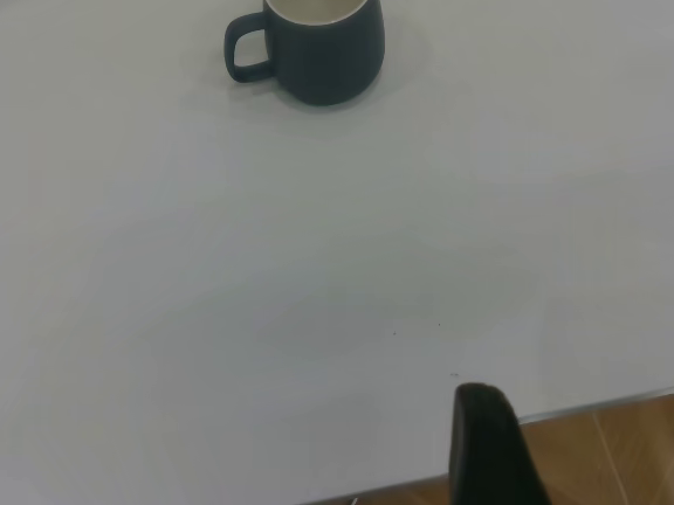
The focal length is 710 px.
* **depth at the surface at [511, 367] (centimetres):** 47
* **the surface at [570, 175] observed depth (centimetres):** 53
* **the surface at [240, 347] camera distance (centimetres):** 49
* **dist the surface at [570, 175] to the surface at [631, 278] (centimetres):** 9
